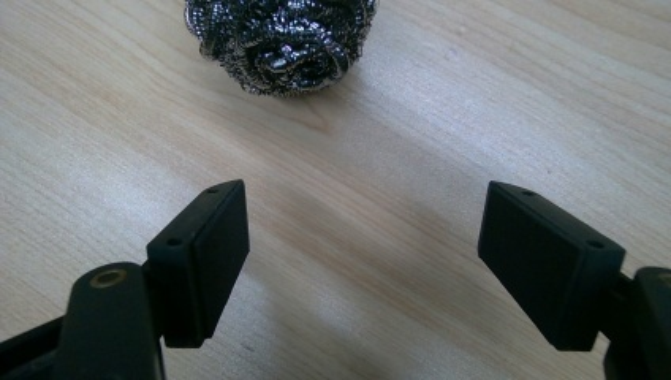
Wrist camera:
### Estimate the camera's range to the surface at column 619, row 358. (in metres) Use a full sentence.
The camera is separated from the surface at column 619, row 358 by 0.062 metres.

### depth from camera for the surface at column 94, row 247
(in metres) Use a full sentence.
The estimated depth of the surface at column 94, row 247 from the camera is 0.121 metres.

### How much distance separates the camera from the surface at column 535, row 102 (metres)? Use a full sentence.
The surface at column 535, row 102 is at a depth of 0.123 metres.

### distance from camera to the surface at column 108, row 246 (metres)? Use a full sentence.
The image puts the surface at column 108, row 246 at a depth of 0.121 metres.

